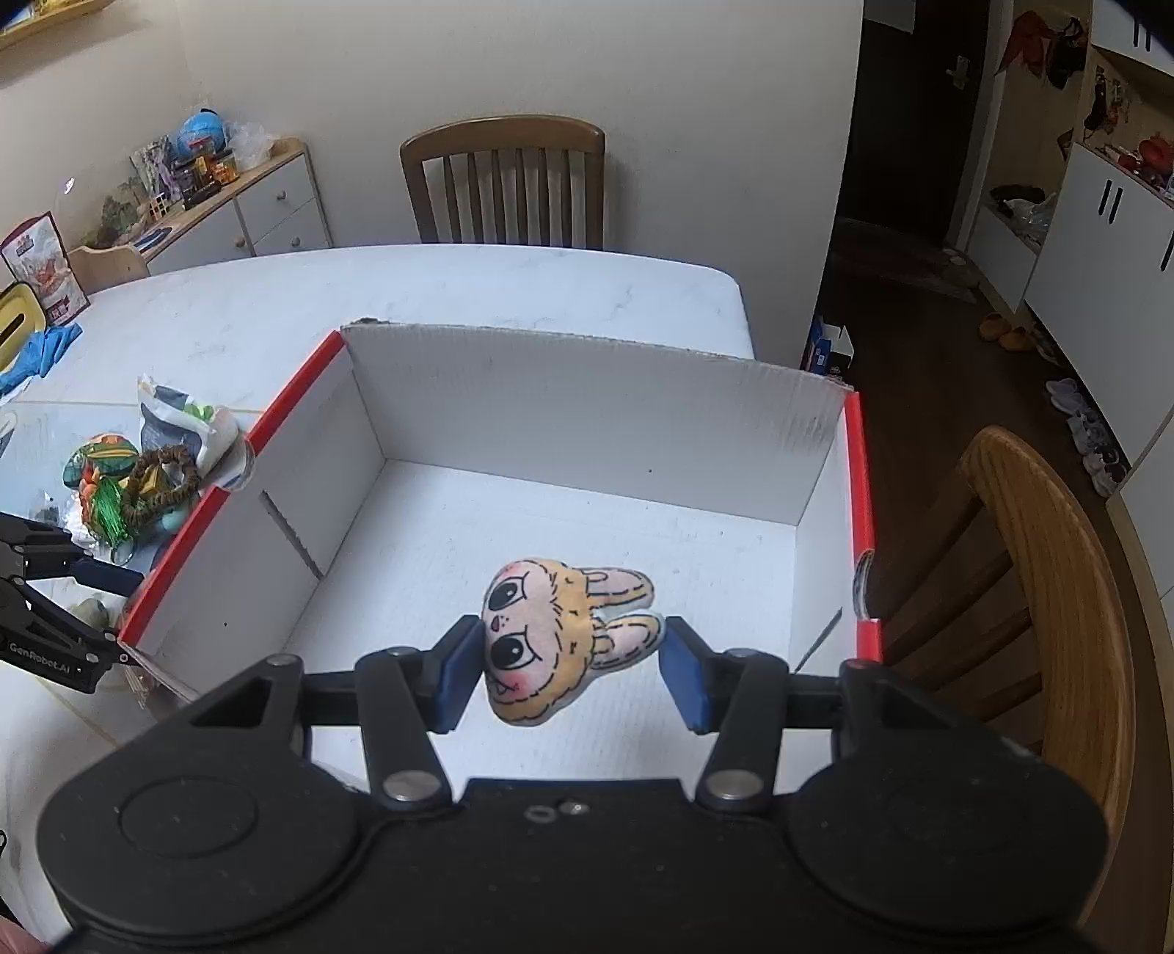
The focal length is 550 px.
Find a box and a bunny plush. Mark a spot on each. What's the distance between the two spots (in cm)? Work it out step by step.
Box: at (573, 396), depth ≈ 28.5 cm
Bunny plush: at (547, 624), depth ≈ 13.7 cm
Gap across the image ≈ 8.7 cm
Depth gap = 28.5 - 13.7 = 14.8 cm
Total distance = √(gap across the image² + depth gap²) = √(8.7² + 14.8²) = 17.2 cm
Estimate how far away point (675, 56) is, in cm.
82.5
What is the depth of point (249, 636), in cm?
24.3
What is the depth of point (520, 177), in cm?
106.1
